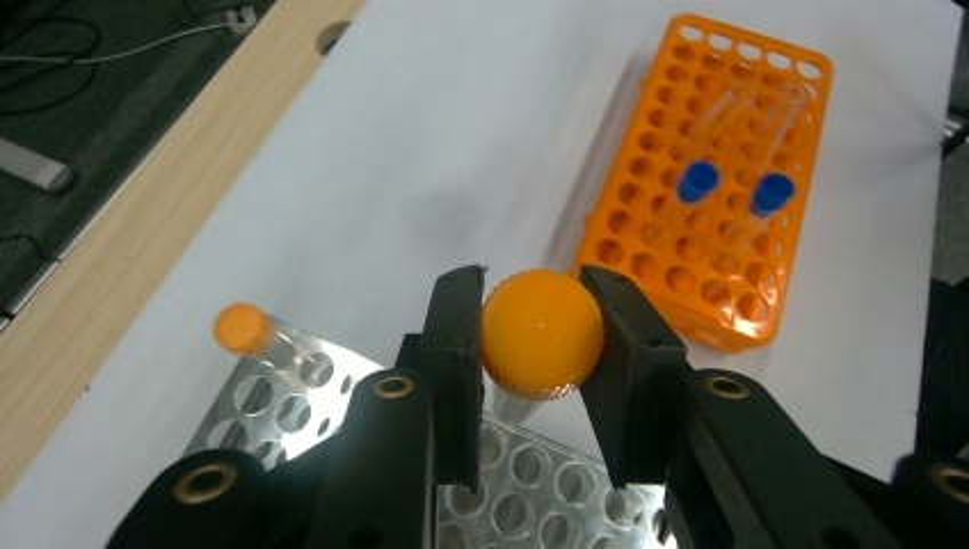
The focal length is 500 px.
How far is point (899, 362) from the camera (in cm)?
33.1
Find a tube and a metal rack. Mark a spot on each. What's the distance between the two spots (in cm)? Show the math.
Tube: at (542, 335), depth ≈ 8.5 cm
Metal rack: at (526, 470), depth ≈ 23.7 cm
Gap across the image ≈ 8.3 cm
Depth gap = 23.7 - 8.5 = 15.2 cm
Distance = √(gap across the image² + depth gap²) = √(8.3² + 15.2²) = 17.3 cm
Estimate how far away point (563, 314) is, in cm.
8.7
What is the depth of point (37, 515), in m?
0.29
